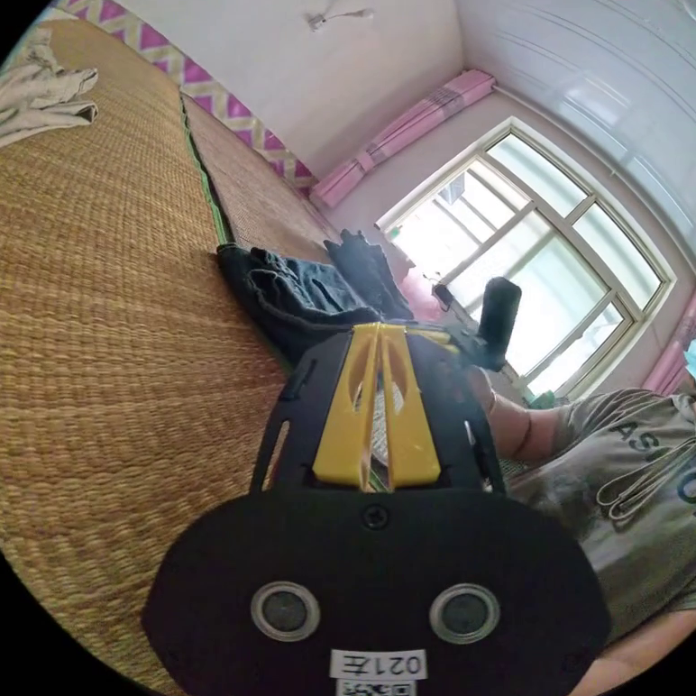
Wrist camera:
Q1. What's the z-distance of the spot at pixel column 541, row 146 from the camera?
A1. 227.5 cm

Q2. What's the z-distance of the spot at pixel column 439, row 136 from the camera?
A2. 277.7 cm

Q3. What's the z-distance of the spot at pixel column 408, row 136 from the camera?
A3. 285.2 cm

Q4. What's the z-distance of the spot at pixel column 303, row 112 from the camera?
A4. 235.7 cm

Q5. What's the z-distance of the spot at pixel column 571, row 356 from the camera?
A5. 244.6 cm

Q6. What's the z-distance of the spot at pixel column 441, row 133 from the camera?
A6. 276.2 cm

